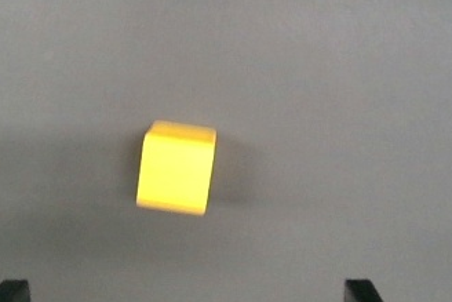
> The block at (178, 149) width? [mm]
51
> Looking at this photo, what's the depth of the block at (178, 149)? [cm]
38.1
